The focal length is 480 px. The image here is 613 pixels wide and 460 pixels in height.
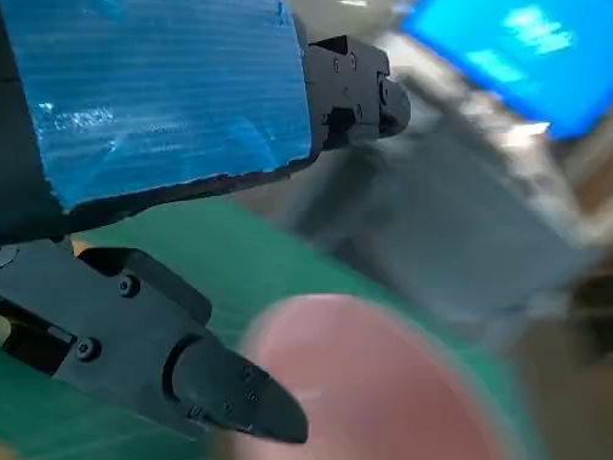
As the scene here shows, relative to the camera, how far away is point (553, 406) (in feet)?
6.320

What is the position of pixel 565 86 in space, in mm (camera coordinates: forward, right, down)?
(1178, 646, -358)

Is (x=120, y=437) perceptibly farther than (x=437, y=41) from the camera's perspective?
No

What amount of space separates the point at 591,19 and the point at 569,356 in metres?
1.893

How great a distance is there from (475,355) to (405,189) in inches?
20.32

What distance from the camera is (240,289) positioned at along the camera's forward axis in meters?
0.422

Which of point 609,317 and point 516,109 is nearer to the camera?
point 516,109

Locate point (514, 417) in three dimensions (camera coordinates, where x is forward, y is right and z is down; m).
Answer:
(0.532, 0.241, 0.217)

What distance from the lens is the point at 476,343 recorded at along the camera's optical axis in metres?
1.104

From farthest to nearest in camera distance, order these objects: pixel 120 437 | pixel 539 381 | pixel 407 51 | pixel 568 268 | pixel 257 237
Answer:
pixel 539 381 → pixel 407 51 → pixel 568 268 → pixel 257 237 → pixel 120 437

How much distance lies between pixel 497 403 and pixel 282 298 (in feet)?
0.954

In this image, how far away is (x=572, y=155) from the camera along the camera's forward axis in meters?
3.917

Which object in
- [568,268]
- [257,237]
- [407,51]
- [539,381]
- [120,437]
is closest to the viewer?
[120,437]

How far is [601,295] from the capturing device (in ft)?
8.507

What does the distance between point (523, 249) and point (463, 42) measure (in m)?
0.528

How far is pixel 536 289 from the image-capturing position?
0.991 m

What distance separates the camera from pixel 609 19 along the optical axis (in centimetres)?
110.1

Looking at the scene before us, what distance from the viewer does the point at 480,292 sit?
1052mm

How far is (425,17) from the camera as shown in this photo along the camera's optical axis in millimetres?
1128

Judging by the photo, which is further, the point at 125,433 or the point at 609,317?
the point at 609,317

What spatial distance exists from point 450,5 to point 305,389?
3.480ft

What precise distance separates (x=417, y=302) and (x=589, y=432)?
56.00 inches

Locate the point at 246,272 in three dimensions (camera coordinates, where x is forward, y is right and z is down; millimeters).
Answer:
(445, -56, 40)
